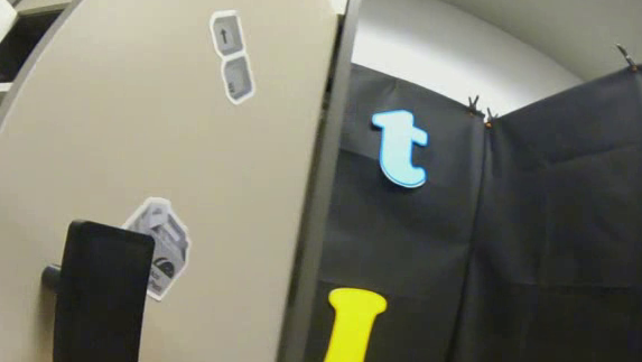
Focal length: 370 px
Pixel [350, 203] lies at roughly 106.1 cm from the camera.
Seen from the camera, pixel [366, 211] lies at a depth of 106.6 cm.
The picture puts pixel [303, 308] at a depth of 28.2 cm.
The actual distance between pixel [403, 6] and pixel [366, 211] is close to 149.9 cm.
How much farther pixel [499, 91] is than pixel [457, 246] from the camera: 63.0 cm.
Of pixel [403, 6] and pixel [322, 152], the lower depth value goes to pixel [322, 152].
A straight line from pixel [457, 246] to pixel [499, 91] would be 115.9 cm long.
